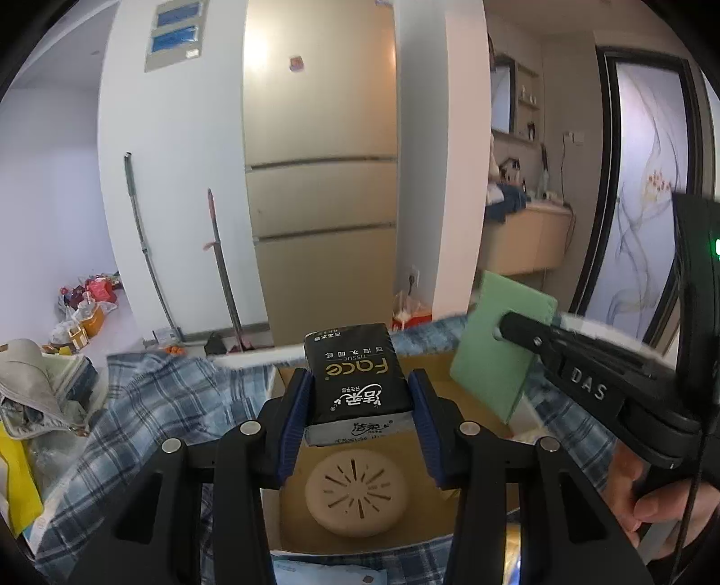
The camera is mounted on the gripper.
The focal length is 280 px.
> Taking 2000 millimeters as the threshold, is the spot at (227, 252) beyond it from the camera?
no
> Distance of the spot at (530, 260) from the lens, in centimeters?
139.2 centimeters
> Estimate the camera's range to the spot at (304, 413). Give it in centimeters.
10.0 centimeters
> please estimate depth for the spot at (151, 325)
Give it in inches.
53.9 inches
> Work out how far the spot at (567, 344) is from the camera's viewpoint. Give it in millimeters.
100 millimeters
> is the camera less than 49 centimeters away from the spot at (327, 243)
no
